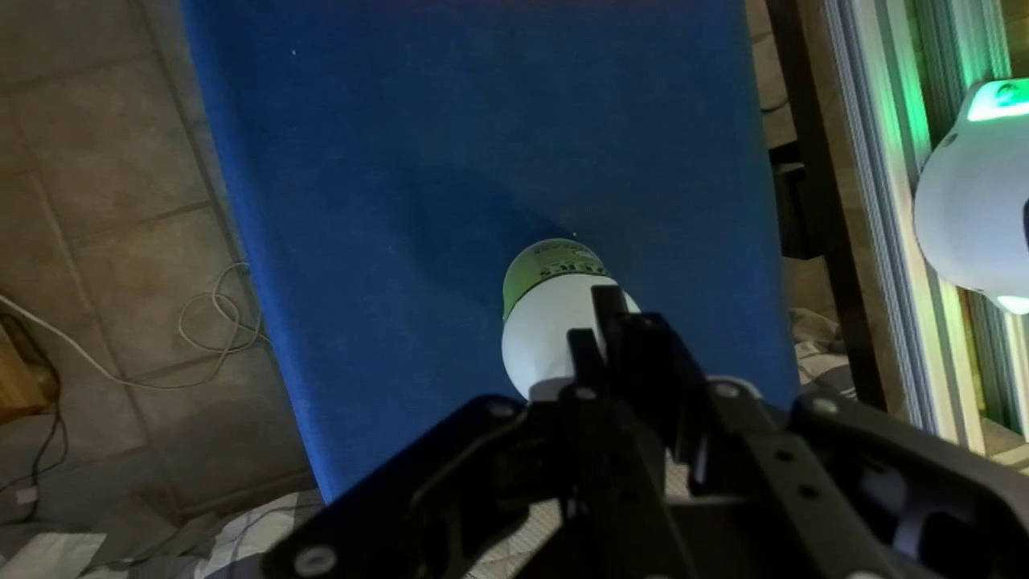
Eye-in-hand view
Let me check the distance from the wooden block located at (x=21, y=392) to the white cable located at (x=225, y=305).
38.2 centimetres

